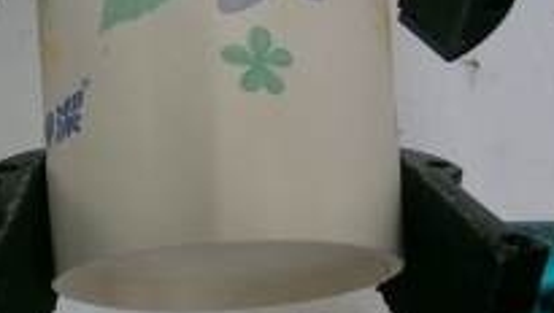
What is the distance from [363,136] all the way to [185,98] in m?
0.024

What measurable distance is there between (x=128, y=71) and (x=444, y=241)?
0.048 meters

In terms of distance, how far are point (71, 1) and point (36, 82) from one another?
0.174 m

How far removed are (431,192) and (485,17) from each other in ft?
0.165

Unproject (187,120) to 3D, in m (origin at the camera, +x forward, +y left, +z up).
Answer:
(0.067, 0.010, 0.004)

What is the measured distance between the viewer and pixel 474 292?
79 mm

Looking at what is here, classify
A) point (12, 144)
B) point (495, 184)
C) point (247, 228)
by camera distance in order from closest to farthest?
point (247, 228) → point (12, 144) → point (495, 184)

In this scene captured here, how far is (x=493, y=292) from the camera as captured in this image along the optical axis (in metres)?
0.076

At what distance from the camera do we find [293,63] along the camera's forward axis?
0.072 meters

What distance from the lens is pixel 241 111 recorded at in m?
0.068

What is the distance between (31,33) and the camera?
9.50 inches

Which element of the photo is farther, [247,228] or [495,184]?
[495,184]

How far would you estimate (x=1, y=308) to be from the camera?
6.6cm

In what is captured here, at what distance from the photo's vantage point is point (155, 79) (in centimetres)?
6.9

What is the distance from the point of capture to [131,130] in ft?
0.224

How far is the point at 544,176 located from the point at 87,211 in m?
0.251

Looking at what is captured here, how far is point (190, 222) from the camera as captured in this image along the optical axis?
2.56 inches

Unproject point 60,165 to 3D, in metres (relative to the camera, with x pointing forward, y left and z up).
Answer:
(0.074, 0.028, -0.001)

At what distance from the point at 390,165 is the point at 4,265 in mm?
53

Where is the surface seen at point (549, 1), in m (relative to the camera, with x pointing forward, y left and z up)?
(0.318, -0.127, 0.073)

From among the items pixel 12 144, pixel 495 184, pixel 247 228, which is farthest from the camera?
pixel 495 184
